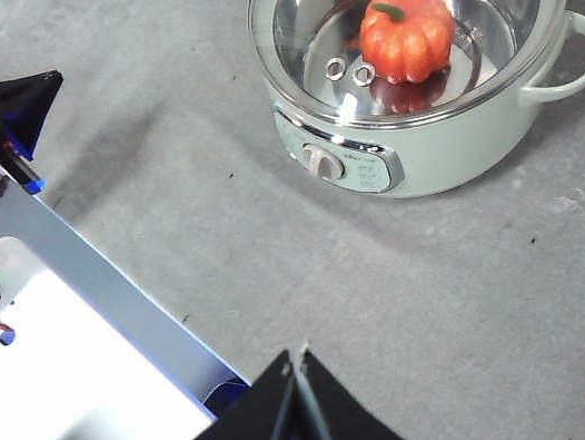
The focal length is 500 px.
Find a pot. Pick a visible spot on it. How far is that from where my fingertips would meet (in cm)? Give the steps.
Where the fingertips would meet: at (295, 362), depth ~ 13.4 cm
Pot: at (454, 146), depth ~ 37.9 cm
Forward = object depth - fingertip depth = 37.9 - 13.4 = 24.5 cm
Right of the fingertips ~ 12.0 cm
Down from the fingertips ~ -11.6 cm
Straight-line distance = sqrt(forward**2 + right**2 + down**2) = sqrt(24.5**2 + 12.0**2 + (-11.6)**2) = 29.6 cm
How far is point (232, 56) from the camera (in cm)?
58.5
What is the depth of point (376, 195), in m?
0.456
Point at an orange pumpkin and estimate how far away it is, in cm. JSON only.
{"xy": [408, 38], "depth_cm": 41.0}
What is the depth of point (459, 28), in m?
0.481
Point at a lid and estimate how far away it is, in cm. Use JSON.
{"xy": [304, 38], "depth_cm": 48.5}
